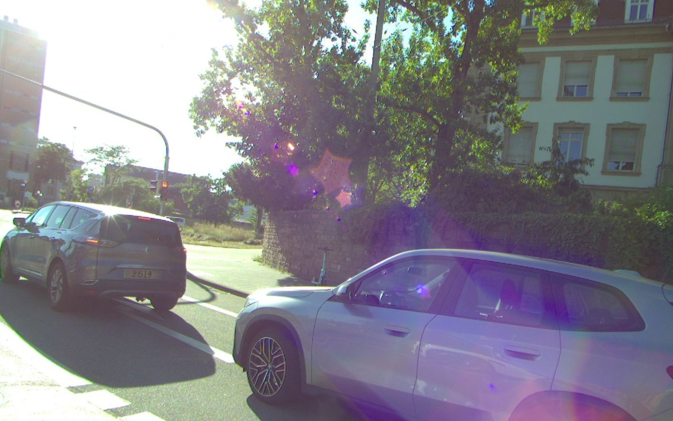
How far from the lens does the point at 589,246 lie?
29.6 ft

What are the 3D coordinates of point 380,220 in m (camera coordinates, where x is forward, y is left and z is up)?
(13.25, -1.26, -0.29)

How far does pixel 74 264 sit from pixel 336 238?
8.93 m

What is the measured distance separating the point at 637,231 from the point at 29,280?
11056 millimetres

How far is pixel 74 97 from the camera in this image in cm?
1791

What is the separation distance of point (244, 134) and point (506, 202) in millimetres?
11605

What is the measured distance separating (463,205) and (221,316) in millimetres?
6258

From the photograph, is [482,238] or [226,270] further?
[226,270]

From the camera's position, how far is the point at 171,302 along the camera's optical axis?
8.28 metres

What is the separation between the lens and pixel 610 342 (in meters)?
2.71

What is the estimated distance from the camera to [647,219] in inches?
340

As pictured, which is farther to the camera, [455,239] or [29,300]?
[455,239]

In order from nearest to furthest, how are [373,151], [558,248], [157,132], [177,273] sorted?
1. [177,273]
2. [558,248]
3. [373,151]
4. [157,132]

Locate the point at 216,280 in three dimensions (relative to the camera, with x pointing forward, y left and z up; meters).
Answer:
(13.89, 3.51, -1.99)

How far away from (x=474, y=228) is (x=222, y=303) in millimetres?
6013

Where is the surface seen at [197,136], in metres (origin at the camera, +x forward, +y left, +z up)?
(15.65, 4.46, 2.25)

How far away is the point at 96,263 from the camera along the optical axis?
6975mm

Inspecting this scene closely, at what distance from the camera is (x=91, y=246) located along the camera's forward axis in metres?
7.11

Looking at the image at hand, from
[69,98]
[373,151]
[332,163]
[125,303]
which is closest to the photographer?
[125,303]

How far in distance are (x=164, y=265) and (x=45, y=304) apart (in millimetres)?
2077

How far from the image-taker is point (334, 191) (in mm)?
16981

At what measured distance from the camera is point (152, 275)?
296 inches

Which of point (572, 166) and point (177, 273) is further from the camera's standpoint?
point (572, 166)
